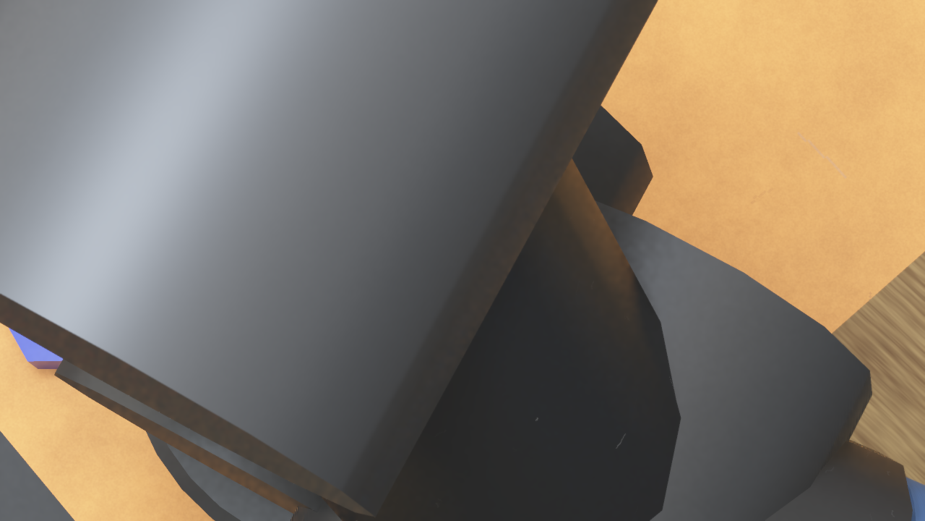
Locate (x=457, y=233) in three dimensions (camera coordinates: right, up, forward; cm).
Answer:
(-0.1, 0.4, 35.6)

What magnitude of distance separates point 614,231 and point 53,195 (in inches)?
6.86

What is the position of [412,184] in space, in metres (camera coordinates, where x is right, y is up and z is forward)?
(-0.008, 0.012, 0.346)

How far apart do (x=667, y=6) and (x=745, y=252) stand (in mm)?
80

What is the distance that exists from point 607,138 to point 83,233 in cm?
21.2

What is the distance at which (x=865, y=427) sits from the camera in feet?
5.138

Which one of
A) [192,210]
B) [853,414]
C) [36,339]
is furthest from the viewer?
[853,414]

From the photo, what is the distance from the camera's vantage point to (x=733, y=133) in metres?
0.672

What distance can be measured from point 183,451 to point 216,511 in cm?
4.9

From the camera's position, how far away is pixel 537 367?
0.413 m

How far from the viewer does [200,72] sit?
335 mm

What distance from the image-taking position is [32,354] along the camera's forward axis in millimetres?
641

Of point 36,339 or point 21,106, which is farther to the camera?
point 36,339

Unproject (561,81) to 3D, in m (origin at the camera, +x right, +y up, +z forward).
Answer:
(0.016, 0.030, 0.364)

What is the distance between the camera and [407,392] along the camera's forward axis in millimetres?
361

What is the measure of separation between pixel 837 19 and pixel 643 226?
22.7 cm

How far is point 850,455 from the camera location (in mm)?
510

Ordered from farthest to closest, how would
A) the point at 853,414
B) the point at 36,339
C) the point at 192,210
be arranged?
the point at 853,414 > the point at 36,339 > the point at 192,210

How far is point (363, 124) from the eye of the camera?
0.341 metres

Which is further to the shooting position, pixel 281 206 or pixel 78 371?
pixel 78 371

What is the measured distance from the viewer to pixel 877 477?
507 millimetres

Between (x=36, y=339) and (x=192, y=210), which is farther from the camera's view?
(x=36, y=339)

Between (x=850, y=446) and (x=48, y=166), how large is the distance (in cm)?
24.3
